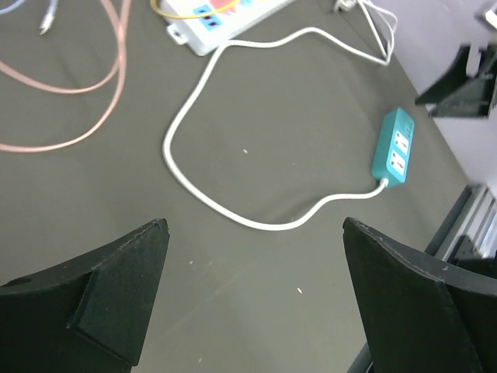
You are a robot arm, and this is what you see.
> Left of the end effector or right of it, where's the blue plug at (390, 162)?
right
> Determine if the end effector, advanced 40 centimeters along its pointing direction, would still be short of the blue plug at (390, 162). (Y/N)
N
